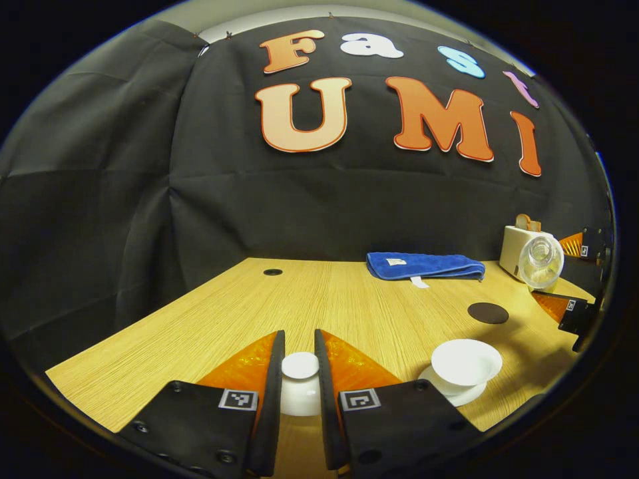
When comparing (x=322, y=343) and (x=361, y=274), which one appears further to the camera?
(x=361, y=274)

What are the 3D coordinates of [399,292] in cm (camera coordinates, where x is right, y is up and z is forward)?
(18.9, -13.9, 46.3)

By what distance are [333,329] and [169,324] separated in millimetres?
272

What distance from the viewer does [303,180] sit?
0.638 m

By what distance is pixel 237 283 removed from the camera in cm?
48.2

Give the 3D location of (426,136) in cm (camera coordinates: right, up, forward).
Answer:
(34.1, 35.8, 52.7)

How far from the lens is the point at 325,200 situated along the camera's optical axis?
0.654 meters

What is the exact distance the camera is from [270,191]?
25.47 inches

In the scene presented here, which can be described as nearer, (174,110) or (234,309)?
(234,309)

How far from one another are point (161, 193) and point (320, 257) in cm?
58.8

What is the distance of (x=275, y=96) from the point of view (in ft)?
1.774

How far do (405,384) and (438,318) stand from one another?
0.334 metres

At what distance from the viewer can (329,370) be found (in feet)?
0.290

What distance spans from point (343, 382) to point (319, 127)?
692 mm

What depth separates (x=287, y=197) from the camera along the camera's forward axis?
65.5 cm

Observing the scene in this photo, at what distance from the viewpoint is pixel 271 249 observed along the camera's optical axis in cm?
71.0

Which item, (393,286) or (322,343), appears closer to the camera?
(322,343)
